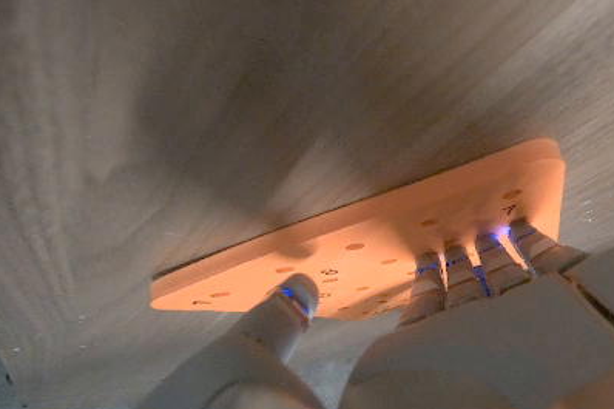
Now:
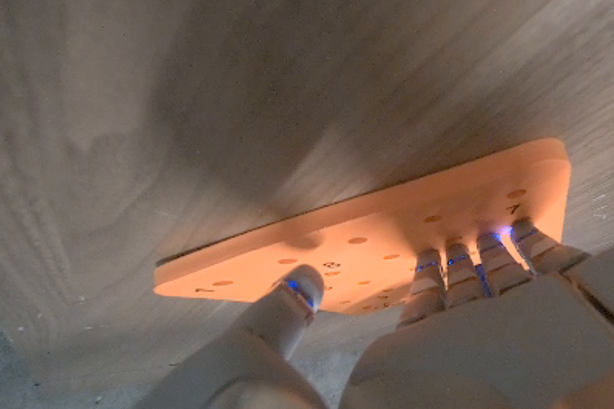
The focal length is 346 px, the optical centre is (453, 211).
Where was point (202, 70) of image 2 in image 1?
[216, 104]
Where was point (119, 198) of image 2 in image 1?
[129, 221]
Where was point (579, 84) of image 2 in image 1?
[562, 104]
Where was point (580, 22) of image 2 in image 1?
[561, 52]
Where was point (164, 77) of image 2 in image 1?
[180, 112]
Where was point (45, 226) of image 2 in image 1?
[54, 249]
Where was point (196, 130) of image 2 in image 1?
[207, 157]
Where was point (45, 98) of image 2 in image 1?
[68, 133]
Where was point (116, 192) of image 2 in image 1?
[126, 215]
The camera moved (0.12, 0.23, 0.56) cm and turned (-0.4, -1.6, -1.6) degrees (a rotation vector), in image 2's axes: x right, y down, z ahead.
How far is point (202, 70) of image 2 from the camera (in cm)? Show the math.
In image 1: (216, 104)
Lens distortion: small, but non-square pixels can throw off triangulation
Depth by eye ≈ 5.6 cm
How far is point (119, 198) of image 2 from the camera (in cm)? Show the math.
In image 1: (129, 221)
Lens distortion: small
With the camera's turn undone = (129, 221) rotated by (0.4, 1.6, 1.6) degrees = (147, 210)
Shift in x = 147 − 119 = 28 px
Pixels from centre = 147 − 453 = -306 px
Depth = (focal length × move right − pixels from centre × move ahead) / shift = (346 × 0.12 − (-306) × 0.56) / 28 = (41.52 − (-171.36)) / 28 = 212.88 / 28 = 7.6 cm
